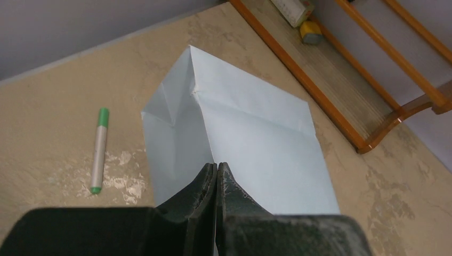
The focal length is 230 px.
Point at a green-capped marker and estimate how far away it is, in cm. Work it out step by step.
Position in the image: (99, 149)
Edges: (95, 194), (104, 108)
Size in the image = √((104 - 95)² + (194 - 108)²) = 86 px
Actual size ≈ 12.3 cm
Distance = focal length × actual size / size in the image = 230 × 12.3 / 86 = 32.9 cm
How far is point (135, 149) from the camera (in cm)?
33.8
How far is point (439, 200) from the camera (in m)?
0.48
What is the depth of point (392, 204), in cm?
44.4
